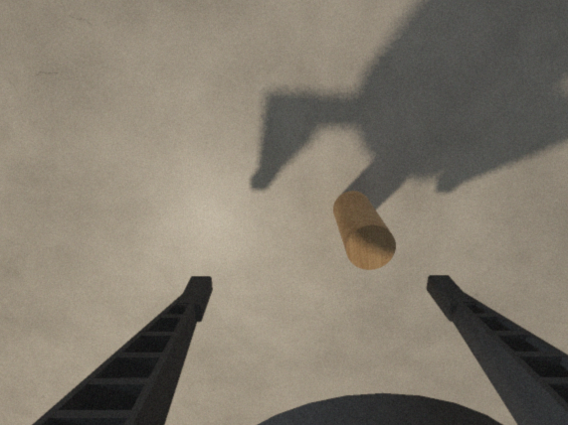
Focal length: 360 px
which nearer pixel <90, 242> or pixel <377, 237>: pixel <377, 237>
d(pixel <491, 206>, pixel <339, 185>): 9.6 centimeters
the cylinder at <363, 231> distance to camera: 16.8 centimeters
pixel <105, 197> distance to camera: 22.8 centimeters
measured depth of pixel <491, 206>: 22.4 centimeters
